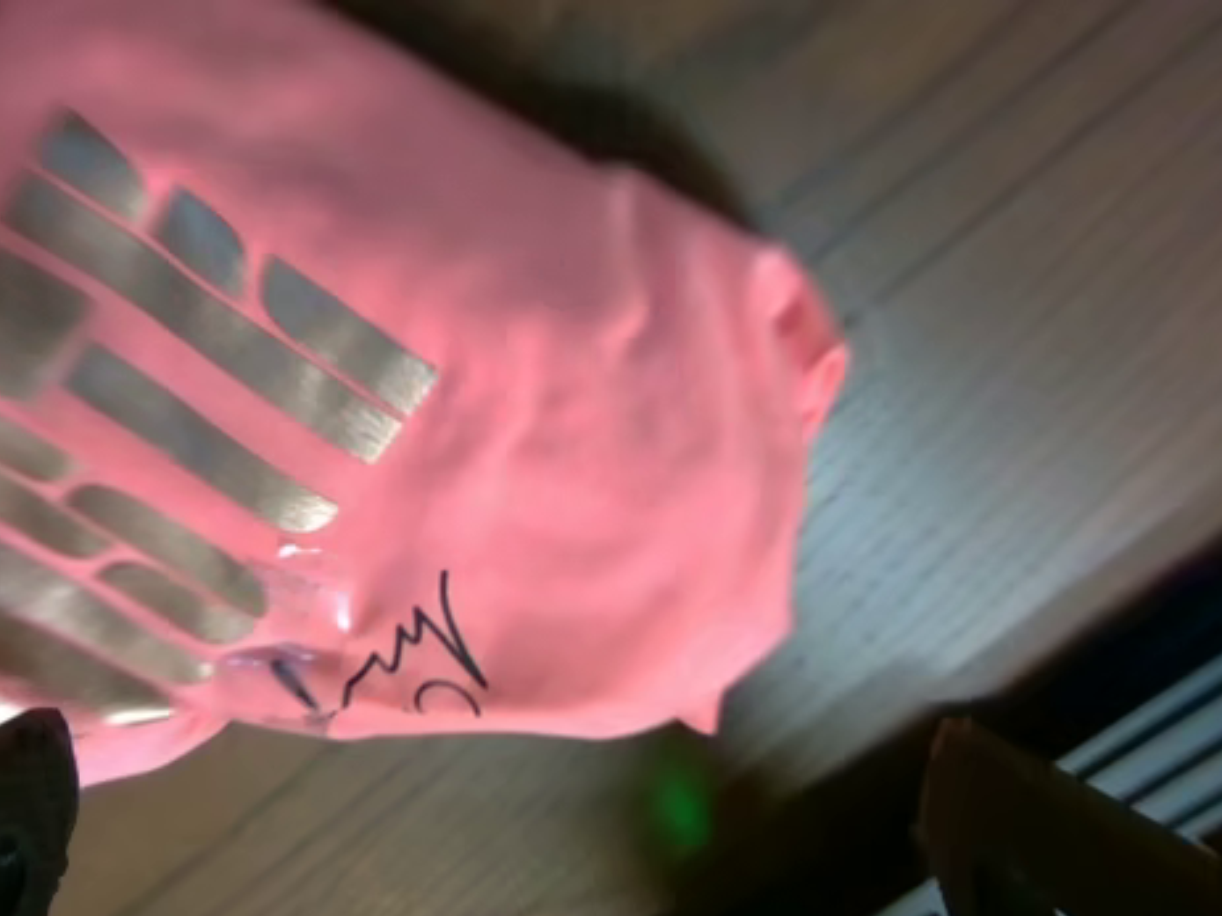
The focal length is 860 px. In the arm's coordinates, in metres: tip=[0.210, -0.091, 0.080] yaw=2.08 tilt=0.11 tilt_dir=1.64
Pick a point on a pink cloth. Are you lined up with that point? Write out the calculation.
Pink cloth: pixel (515, 413)
Going straight down, the gripper lands at: (469, 547)
Offset right in the picture ≈ 0.008 m
Offset up in the picture ≈ 0.022 m
Picture right, in the arm's axes = (cos(yaw), sin(yaw)) = (cos(2.08), sin(2.08)) = (-0.487, 0.873)
Picture up, in the arm's axes = (-sin(yaw), cos(yaw)) = (-0.873, -0.487)
Move = offset right × picture right + offset up × picture up = 0.008 × (-0.487, 0.873) + 0.022 × (-0.873, -0.487) = (-0.023, -0.004) m
Target = tip + move = (0.210, -0.091) + (-0.023, -0.004) = (0.187, -0.095) m
Distance to move = √((-0.023)² + (-0.004)²) = 0.023 m
Lined up (within 0.02 m)? 0.023 ≥ 0.02, so no
